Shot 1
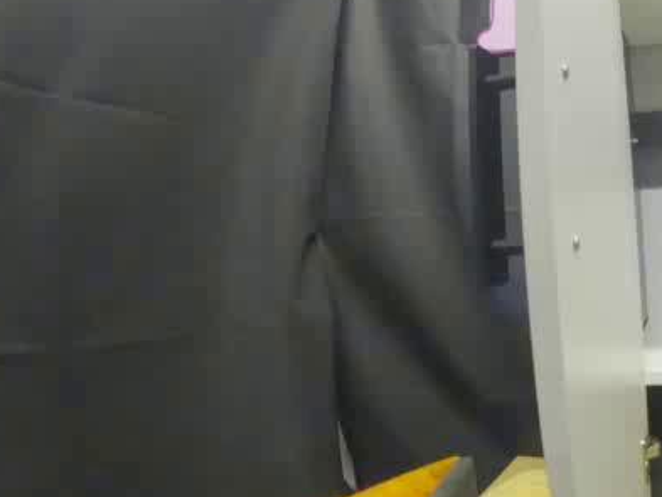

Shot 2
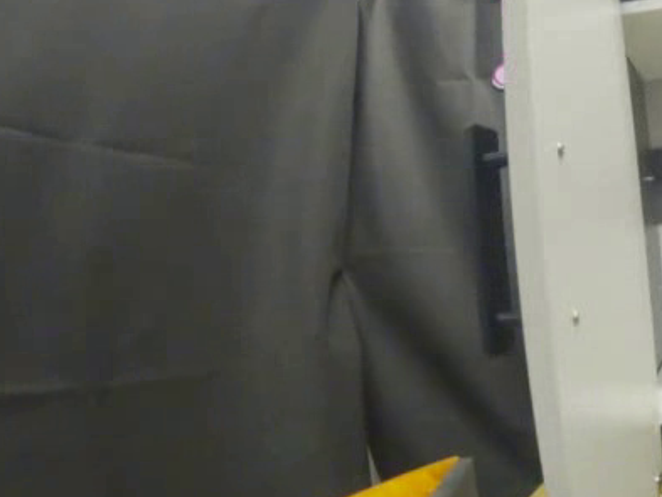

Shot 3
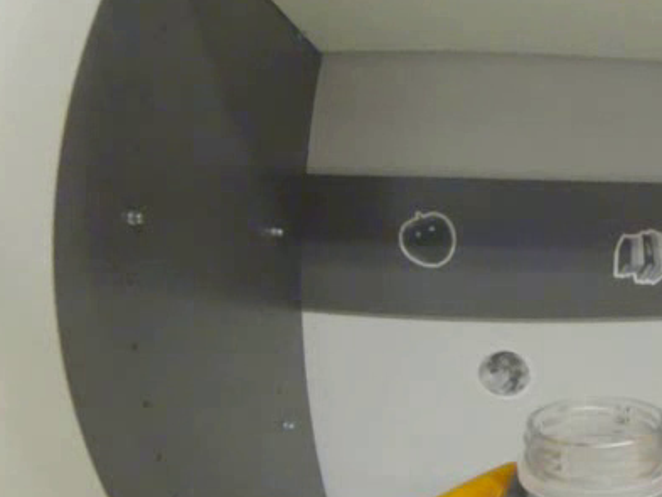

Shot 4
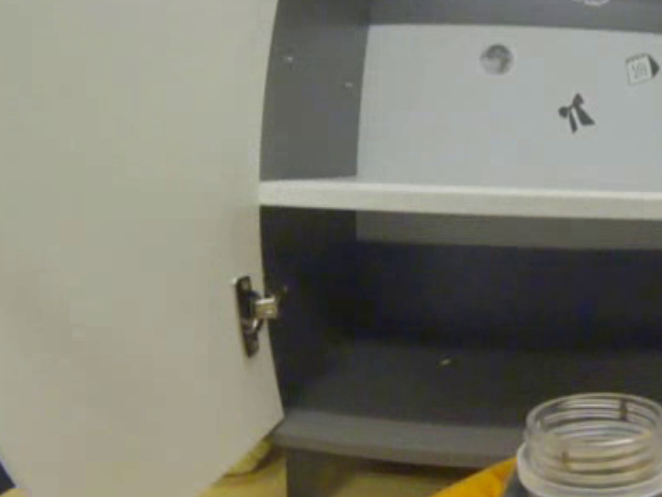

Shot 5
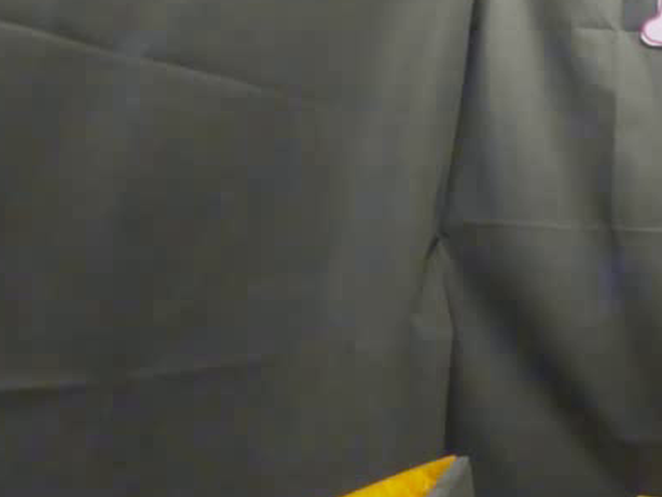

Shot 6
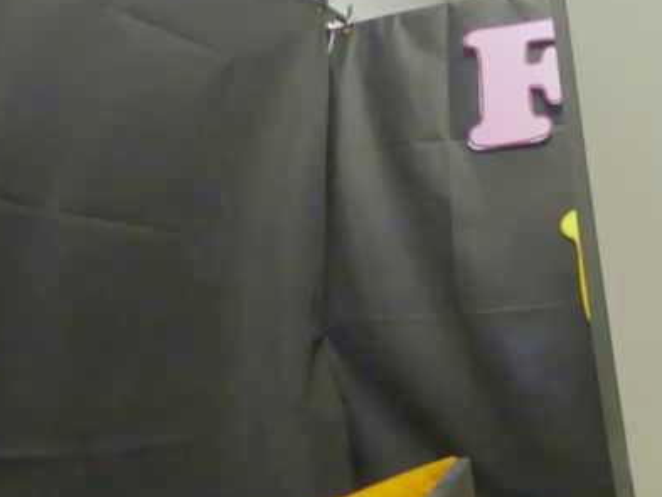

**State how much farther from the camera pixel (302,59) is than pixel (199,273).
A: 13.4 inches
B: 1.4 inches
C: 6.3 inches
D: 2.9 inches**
A

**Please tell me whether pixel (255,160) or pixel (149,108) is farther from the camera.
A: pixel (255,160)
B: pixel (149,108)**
A

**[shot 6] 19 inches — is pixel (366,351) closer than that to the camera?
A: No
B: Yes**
A

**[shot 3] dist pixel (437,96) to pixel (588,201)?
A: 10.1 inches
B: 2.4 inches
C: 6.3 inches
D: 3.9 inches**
C

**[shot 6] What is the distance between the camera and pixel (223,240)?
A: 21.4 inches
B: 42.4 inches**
B

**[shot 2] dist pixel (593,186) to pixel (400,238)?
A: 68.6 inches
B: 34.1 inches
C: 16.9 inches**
B

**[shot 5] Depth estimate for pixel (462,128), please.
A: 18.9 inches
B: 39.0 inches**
B

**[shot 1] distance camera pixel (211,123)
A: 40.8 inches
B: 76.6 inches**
A

